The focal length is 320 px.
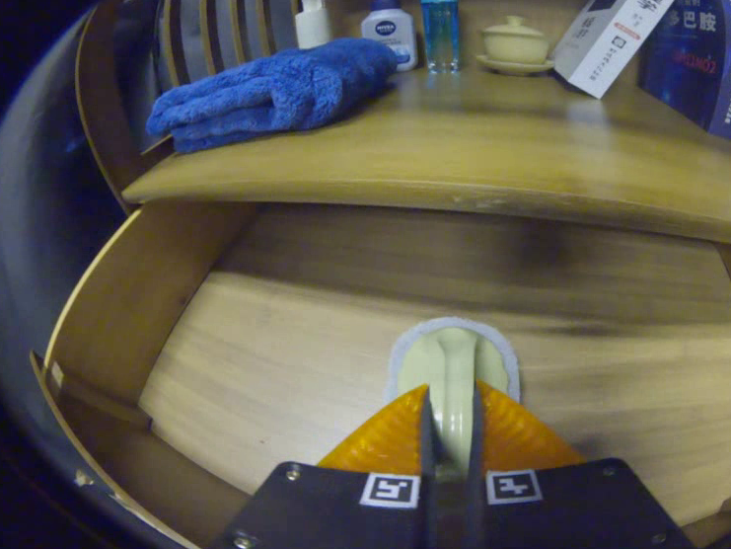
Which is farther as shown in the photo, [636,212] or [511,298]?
[511,298]

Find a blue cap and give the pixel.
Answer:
(384, 0)

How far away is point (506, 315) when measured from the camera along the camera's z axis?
0.638 feet

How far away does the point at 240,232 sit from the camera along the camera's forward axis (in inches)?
13.03

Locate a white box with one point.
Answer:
(622, 23)

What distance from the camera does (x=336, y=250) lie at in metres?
0.277

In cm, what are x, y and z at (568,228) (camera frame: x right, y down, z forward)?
(16.7, -4.5, 22.9)

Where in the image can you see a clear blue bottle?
(439, 27)

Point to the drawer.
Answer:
(139, 293)

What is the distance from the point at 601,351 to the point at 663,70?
1.118 ft

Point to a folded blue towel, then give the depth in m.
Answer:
(273, 95), 0.158 m

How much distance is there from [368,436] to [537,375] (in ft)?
0.376

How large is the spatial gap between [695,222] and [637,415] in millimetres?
130

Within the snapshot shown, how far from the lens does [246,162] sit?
0.562 feet

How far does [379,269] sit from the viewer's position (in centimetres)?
25.1

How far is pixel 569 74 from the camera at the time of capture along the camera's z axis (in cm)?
17.6

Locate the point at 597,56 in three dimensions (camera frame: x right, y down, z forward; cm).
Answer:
(16.2, -20.1, 14.5)

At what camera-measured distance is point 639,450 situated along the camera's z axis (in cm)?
10.2

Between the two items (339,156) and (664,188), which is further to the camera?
(339,156)

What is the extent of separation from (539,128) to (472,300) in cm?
13.4

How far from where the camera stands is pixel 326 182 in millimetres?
131

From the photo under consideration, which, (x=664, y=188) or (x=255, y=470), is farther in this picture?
(x=255, y=470)

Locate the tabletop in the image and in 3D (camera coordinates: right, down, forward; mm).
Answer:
[504, 165], at (53, -51, 113)
